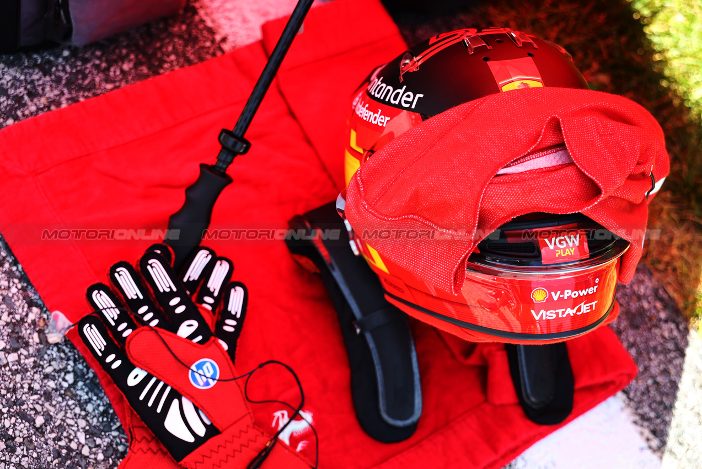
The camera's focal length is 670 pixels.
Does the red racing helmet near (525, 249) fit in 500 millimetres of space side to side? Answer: yes
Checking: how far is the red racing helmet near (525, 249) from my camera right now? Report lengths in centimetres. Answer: 55.0
